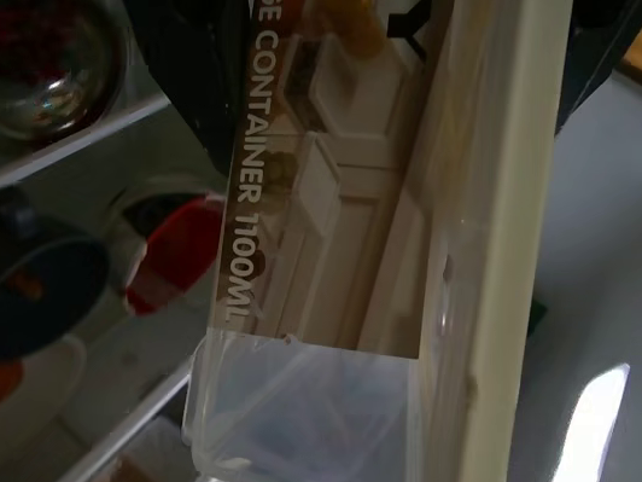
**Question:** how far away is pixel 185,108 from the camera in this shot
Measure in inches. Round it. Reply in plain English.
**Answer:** The estimated depth of pixel 185,108 from the camera is 3 inches.

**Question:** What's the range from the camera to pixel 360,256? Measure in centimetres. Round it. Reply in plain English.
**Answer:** Pixel 360,256 has a depth from the camera of 10 centimetres.

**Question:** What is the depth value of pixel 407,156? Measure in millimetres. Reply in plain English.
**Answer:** Along the camera's viewing axis, pixel 407,156 is 94 millimetres out.

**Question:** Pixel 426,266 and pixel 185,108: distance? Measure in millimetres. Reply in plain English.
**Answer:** The straight-line distance between pixel 426,266 and pixel 185,108 is 56 millimetres.

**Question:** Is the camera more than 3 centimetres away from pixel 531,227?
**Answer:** yes

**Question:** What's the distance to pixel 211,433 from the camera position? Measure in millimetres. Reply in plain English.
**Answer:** The depth of pixel 211,433 is 115 millimetres.

